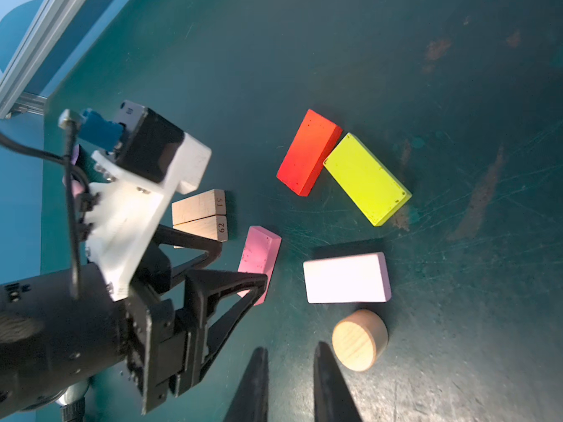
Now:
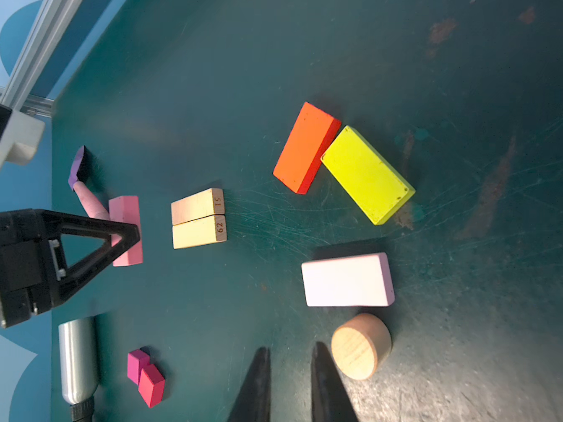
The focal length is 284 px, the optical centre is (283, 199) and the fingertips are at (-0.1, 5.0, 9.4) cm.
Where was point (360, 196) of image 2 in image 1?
[360, 199]
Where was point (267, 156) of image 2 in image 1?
[270, 159]
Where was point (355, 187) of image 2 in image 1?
[355, 191]
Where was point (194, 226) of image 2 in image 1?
[195, 226]
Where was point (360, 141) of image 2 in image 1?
[361, 147]
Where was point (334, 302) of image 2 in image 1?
[333, 299]
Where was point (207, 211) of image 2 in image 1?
[209, 211]
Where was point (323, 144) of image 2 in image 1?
[325, 150]
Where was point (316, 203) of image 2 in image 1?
[318, 205]
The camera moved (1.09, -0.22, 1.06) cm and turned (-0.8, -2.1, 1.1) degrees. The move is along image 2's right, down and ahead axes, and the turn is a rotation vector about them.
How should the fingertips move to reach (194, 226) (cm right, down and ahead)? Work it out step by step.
Same point in image 1: (195, 226)
Lens distortion: small
Without the rotation = (195, 226) rotated by (0.8, 2.1, -1.1) degrees = (207, 223)
Disparity in x = 207 - 194 = 13 px
Pixels from centre = 207 - 283 = -76 px
Depth = (focal length * move right - pixels from centre * move ahead) / disparity = (284 * 1.09 - (-76) * 1.06) / 13 = (309.56 - (-80.56)) / 13 = 390.12 / 13 = 30.0 cm
Right of the camera ≈ -9.5 cm
Down from the camera ≈ 2.7 cm
Offset = (right, down, depth) - fingertips = (-9.5, 2.7, 30.0) - (-0.1, 5.0, 9.4) = (-9.4, -2.3, 20.6) cm
Between the fingers? no
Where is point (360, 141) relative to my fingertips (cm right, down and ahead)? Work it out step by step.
Same point in image 1: (361, 147)
Lens distortion: small
Without the rotation = (361, 147) rotated by (0.8, 2.1, -1.1) degrees = (371, 141)
Disparity in x = 371 - 360 = 11 px
Pixels from centre = 371 - 283 = 88 px
Depth = (focal length * move right - pixels from centre * move ahead) / disparity = (284 * 1.09 - 88 * 1.06) / 11 = (309.56 - 93.28) / 11 = 216.28 / 11 = 19.7 cm
Right of the camera ≈ 5.4 cm
Down from the camera ≈ -3.8 cm
Offset = (right, down, depth) - fingertips = (5.4, -3.8, 19.7) - (-0.1, 5.0, 9.4) = (5.5, -8.8, 10.3) cm
Between the fingers? no
